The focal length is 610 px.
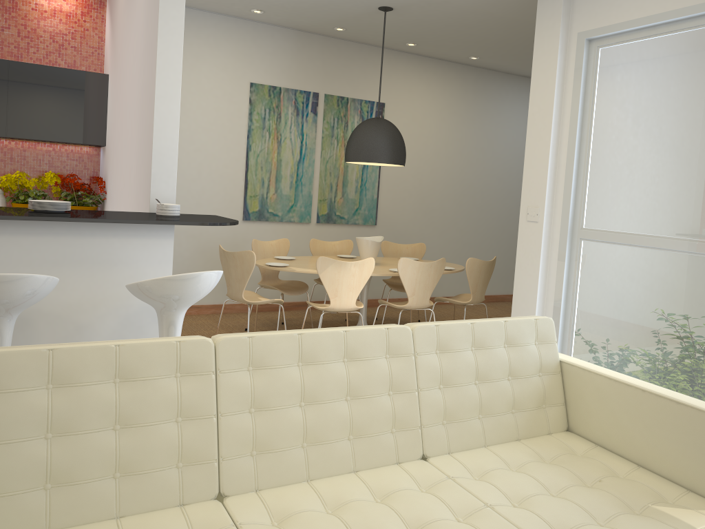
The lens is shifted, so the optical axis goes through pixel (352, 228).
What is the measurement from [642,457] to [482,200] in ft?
20.3

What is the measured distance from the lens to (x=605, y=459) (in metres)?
2.40

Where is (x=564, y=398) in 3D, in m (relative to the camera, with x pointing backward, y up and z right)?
(-2.69, -0.75, 0.93)

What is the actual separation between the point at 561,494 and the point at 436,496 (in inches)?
18.3

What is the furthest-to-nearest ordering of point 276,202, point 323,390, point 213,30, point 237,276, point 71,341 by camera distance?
point 276,202
point 213,30
point 237,276
point 71,341
point 323,390

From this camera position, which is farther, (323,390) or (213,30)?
(213,30)

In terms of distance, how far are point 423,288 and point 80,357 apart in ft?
12.4

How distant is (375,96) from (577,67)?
128 inches

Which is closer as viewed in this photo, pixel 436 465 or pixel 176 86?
pixel 436 465

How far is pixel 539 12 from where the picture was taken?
4721mm

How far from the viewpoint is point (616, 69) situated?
4288mm

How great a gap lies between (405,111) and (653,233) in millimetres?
4145

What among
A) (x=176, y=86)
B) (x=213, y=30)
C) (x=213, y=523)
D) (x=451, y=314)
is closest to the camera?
(x=213, y=523)

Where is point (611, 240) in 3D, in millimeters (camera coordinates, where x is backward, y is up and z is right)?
(-4266, -81, 1815)

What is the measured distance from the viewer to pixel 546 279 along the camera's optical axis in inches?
185

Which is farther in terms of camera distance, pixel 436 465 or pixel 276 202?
pixel 276 202

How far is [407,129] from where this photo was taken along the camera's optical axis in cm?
767

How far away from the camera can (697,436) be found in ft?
7.15

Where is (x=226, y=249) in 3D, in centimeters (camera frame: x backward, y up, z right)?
(-666, -22, -138)

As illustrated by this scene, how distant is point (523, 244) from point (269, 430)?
326 centimetres

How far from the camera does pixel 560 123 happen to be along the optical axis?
4.62 meters

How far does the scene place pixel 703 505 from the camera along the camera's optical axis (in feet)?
6.85

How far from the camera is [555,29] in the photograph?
458 centimetres
